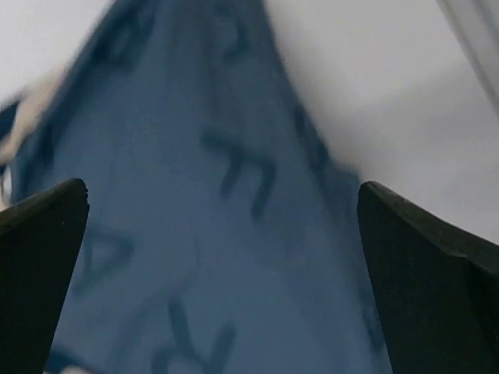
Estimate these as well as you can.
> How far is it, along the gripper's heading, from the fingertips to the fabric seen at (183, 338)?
Still 12 millimetres.
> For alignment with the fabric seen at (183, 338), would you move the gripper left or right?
Left, as far as I can tell.
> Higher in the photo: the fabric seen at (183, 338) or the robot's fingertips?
The robot's fingertips are higher in the photo.
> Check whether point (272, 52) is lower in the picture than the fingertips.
No.
